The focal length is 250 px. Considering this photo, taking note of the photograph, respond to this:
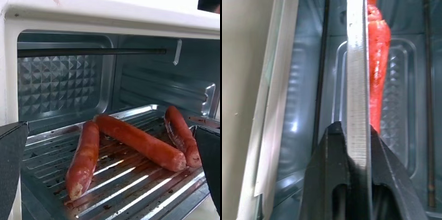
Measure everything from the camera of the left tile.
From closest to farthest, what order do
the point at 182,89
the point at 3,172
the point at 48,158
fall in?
the point at 3,172
the point at 48,158
the point at 182,89

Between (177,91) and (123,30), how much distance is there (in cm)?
22.2

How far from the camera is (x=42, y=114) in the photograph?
1.203ft

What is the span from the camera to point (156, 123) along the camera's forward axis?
0.336 metres

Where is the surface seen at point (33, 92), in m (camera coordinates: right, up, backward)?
(-0.108, 0.024, -0.346)

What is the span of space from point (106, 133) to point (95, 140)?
3.8 cm

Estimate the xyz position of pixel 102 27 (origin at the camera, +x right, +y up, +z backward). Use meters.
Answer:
(-0.004, 0.044, -0.134)

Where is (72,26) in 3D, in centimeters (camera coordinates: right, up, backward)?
(-1.9, 4.1, -12.1)

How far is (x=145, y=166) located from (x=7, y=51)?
0.173 meters

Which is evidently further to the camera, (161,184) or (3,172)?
(161,184)

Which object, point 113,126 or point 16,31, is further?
point 113,126

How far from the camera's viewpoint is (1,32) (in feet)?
0.312

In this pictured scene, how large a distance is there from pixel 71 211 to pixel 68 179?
0.095 ft

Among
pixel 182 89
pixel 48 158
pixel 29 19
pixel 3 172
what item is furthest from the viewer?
pixel 182 89

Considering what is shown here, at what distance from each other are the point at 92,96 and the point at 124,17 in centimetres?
29.8

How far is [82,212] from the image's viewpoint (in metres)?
0.164

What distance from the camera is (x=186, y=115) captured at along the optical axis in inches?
13.14

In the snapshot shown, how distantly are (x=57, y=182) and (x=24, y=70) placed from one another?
18.1 cm

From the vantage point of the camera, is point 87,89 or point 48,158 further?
point 87,89

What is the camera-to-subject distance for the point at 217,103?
0.307m

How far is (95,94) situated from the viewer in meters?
0.430

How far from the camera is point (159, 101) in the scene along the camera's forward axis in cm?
38.2

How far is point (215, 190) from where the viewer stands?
0.089 metres
